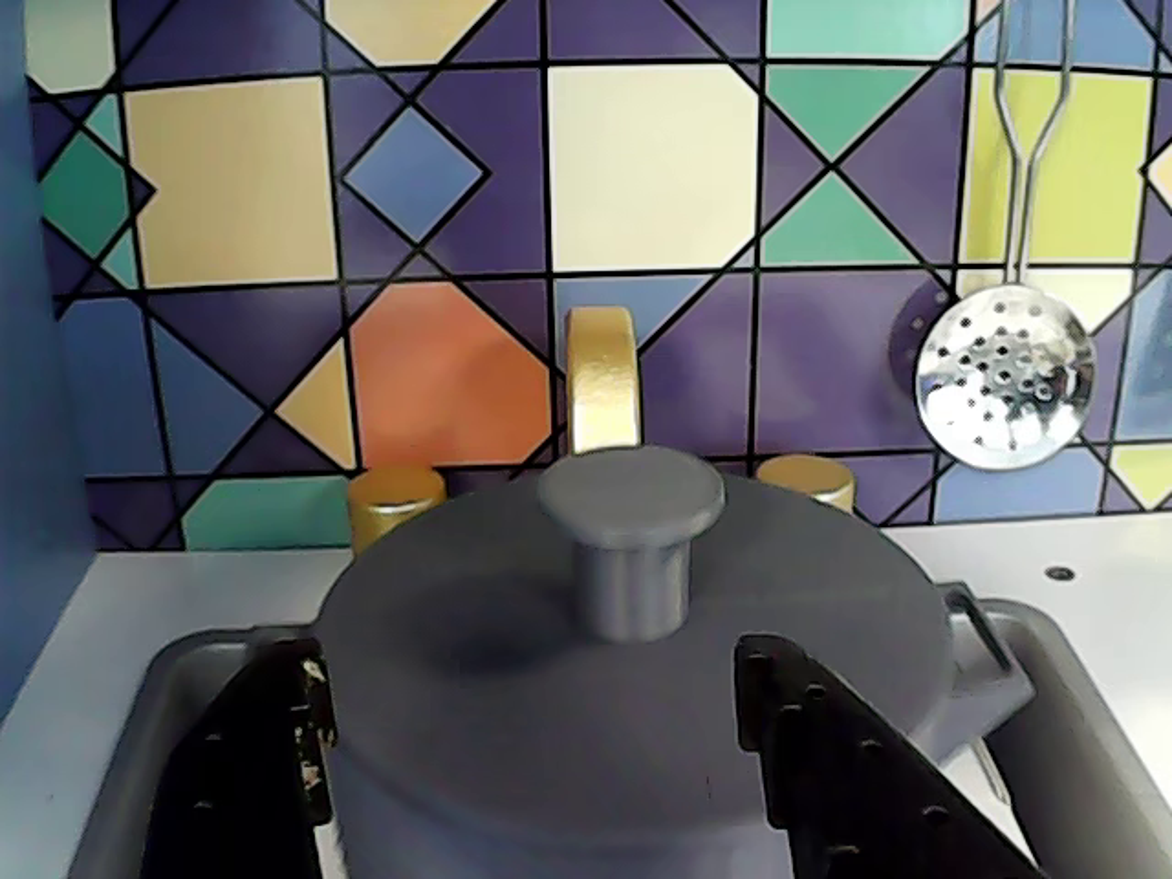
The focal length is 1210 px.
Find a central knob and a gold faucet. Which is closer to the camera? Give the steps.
Central knob: pixel (634, 531), depth ~ 15.2 cm
Gold faucet: pixel (601, 378), depth ~ 25.8 cm
Comparison: 15.2 < 25.8
Closer: central knob
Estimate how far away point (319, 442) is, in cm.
33.1
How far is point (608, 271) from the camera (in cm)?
31.2
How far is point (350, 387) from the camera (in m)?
0.324
